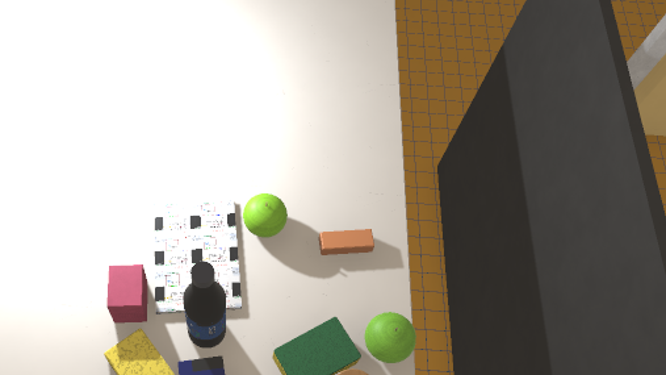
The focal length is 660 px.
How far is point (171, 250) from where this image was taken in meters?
1.058

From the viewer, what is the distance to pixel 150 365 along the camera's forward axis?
93.1cm

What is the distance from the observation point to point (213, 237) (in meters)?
1.082

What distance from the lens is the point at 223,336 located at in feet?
3.286

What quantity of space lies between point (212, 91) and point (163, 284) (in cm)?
40.4

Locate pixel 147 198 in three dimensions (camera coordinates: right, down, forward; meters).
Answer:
(-0.319, 0.017, 1.113)

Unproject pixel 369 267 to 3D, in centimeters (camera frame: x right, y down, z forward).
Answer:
(6.0, 13.3, 110.8)

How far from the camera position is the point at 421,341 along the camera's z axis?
174.1 centimetres

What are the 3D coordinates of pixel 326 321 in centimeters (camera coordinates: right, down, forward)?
(-1.0, 20.5, 100.9)

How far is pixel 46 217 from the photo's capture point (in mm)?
1066

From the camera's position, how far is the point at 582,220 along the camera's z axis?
1.149 metres

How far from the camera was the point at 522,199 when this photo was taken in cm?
139.7

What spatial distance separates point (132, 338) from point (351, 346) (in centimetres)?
33.0

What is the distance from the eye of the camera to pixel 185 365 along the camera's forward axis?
0.915 metres
